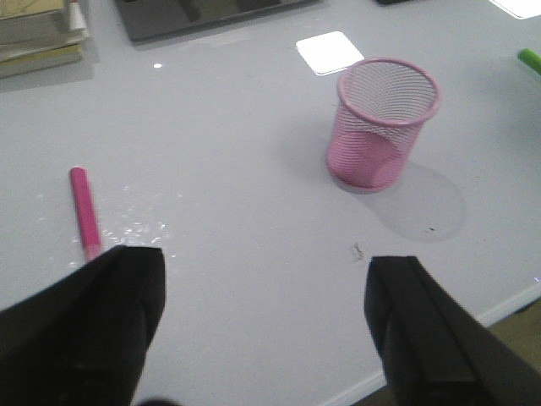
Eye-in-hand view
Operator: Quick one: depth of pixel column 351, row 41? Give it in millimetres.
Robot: 565 millimetres
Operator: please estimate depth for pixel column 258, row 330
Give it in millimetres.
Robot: 333 millimetres
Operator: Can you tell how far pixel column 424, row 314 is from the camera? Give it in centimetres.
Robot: 8.5 centimetres
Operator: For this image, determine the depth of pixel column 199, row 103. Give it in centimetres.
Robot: 48.6 centimetres
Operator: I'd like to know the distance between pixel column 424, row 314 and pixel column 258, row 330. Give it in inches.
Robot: 10.5 inches
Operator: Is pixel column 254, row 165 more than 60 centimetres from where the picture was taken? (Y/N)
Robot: N
